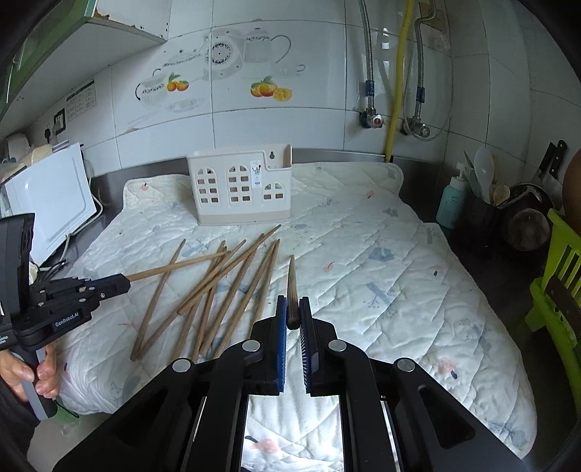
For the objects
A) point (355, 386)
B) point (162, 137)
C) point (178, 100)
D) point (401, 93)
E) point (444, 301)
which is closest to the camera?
point (355, 386)

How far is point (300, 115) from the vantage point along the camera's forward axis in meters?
0.478

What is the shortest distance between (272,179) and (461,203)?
424 millimetres

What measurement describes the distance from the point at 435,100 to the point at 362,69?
230 mm

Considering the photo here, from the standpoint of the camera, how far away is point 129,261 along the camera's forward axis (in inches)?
12.83

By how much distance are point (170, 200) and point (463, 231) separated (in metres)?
0.732

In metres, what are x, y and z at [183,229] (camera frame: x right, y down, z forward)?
(-0.214, -0.036, 0.417)

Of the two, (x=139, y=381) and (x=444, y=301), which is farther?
(x=444, y=301)

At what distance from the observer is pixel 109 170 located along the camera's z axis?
1.691 feet

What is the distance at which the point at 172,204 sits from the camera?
52.0cm

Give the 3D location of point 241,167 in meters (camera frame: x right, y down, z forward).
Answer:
(-0.085, -0.139, 0.367)

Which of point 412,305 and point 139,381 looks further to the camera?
point 412,305

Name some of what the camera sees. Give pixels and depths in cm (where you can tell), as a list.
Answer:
- white appliance (50, 203)
- teal bottle (450, 203): 41.2 cm

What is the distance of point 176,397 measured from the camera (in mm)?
50

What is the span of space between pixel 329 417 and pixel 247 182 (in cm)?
37.0

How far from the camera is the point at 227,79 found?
41.4 centimetres

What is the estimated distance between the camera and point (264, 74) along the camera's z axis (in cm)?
41.3

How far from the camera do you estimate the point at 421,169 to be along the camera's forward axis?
519 millimetres
